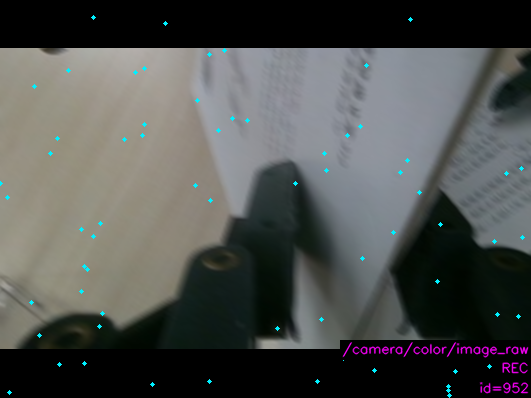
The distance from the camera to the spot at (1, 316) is 33 centimetres.
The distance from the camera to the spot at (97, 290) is 30 centimetres.
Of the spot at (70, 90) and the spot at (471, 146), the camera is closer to the spot at (471, 146).
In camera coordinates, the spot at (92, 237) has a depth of 31 centimetres.
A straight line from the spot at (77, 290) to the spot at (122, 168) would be 9 centimetres long.
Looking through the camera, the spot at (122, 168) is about 32 centimetres away.
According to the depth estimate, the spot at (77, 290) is 31 centimetres from the camera.
